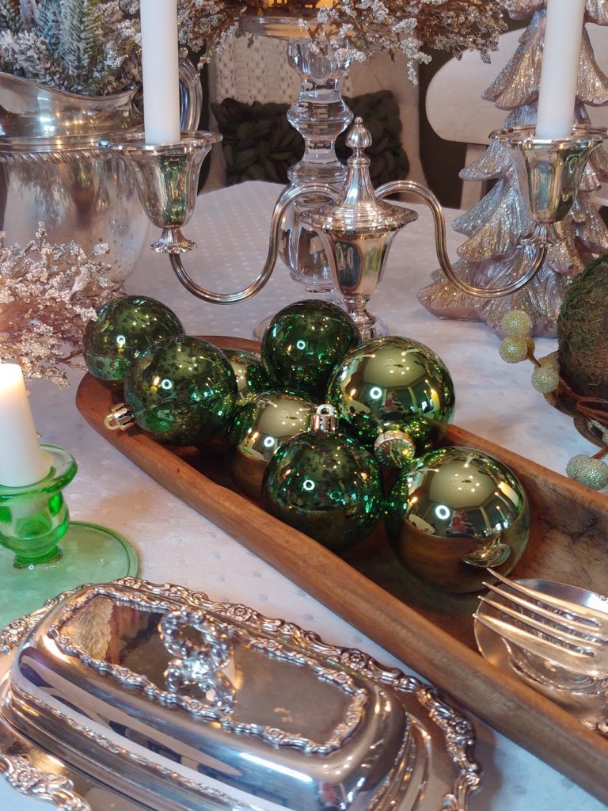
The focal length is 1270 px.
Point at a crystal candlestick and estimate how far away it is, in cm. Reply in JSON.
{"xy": [315, 134], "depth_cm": 101.2}
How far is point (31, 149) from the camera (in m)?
0.908
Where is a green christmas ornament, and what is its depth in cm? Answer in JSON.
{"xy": [324, 485], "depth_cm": 69.0}
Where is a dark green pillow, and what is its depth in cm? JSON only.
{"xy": [283, 145], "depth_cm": 233.2}
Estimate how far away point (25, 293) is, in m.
0.803
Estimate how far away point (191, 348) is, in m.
0.770
